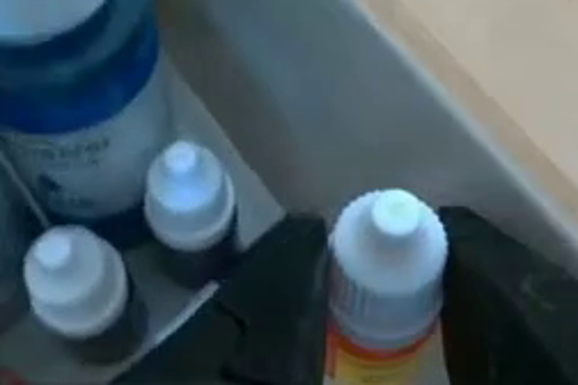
Input: To place a cup beside the cap at (388, 239) on the side away from the small white-capped bottle at (191, 207), should it go left or right of the cap at (388, 239) in the image?
Output: right
Input: If you extend the line from the cap at (388, 239) through the small white-capped bottle at (191, 207) beyond the small white-capped bottle at (191, 207), does it keep heading right or left horizontally?
Output: left
Input: If the camera may only move in a straight line, which of the cap at (388, 239) or the small white-capped bottle at (191, 207) is the shorter trip to bump?
Output: the cap
